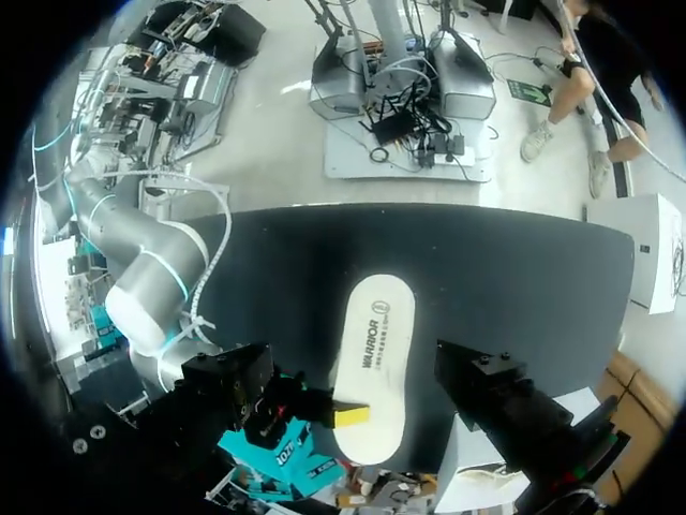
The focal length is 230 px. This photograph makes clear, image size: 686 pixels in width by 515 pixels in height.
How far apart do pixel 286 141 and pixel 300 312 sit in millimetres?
1125

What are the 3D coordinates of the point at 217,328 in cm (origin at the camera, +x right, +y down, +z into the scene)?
(-37.4, 16.6, 51.6)

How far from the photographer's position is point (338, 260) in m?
0.383

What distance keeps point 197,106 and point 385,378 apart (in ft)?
6.448

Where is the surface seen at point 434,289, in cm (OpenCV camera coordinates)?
(12.6, 3.5, 34.5)

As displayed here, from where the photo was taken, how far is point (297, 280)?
41.3 centimetres

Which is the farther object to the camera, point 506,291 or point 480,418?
point 506,291

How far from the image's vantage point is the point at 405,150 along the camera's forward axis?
89.5 cm

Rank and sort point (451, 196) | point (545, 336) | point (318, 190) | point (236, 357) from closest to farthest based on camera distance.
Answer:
1. point (236, 357)
2. point (545, 336)
3. point (451, 196)
4. point (318, 190)

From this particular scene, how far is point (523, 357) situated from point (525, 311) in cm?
9.6

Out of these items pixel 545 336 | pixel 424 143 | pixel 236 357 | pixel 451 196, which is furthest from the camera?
pixel 451 196

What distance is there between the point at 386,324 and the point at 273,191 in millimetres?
1214

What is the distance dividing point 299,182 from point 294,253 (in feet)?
2.878

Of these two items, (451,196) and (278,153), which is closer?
(451,196)

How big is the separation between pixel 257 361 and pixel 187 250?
24.0cm

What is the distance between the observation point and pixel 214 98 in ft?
3.534

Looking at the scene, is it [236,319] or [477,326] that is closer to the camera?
[477,326]

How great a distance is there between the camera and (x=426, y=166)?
2.851 feet

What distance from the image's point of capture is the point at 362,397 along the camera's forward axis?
0.213 m

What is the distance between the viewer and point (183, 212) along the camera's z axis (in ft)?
4.761

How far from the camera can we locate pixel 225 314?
49.4 centimetres

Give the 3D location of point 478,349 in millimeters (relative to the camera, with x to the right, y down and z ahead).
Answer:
(215, 143, 336)

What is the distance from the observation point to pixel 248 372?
0.079 metres
